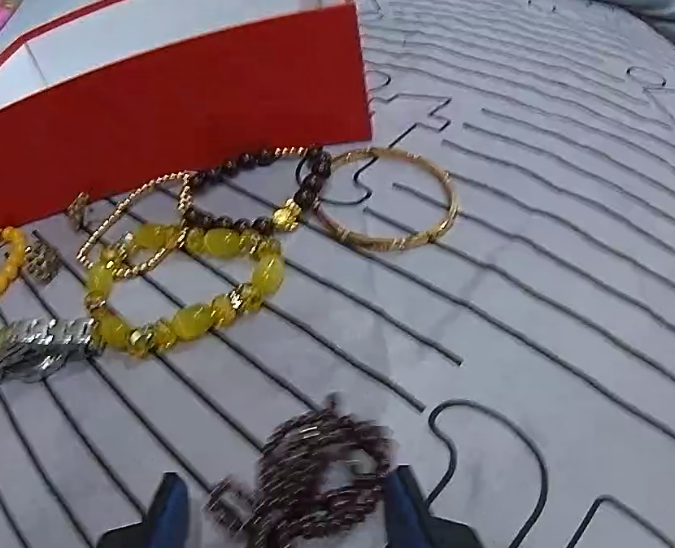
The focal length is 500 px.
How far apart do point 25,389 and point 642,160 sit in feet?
0.907

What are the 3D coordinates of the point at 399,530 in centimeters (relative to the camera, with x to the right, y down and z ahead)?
(1.4, 5.3, 9.5)

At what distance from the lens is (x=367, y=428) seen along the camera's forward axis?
0.132 meters

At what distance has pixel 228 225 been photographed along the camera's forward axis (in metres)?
0.193

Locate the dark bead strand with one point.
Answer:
(304, 480)

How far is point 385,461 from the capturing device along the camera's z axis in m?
0.125

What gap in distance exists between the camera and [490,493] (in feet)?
0.380

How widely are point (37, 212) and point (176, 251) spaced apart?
0.097 meters

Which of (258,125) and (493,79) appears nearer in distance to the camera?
(258,125)

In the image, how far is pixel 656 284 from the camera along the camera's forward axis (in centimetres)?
15.3

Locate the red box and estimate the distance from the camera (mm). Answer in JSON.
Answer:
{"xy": [154, 99], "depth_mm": 195}

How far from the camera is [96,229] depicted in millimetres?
213

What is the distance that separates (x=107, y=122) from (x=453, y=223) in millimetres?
149

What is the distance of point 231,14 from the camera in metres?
0.332

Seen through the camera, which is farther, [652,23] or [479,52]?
[652,23]

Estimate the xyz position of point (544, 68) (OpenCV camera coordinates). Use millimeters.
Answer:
(123, -126, 266)

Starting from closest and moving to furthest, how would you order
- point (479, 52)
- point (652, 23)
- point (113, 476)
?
point (113, 476), point (479, 52), point (652, 23)

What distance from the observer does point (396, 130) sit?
0.757 feet

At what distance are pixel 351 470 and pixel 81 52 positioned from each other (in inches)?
14.34
